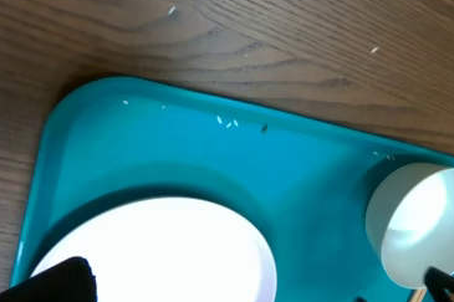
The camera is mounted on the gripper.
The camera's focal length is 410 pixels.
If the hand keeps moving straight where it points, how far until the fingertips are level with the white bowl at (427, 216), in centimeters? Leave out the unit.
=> 25.2
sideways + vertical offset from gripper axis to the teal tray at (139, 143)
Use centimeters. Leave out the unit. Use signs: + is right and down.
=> [-10.2, 5.4]
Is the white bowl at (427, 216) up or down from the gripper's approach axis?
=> down
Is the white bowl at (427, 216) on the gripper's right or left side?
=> right
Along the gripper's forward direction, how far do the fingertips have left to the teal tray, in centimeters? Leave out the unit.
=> 17.6
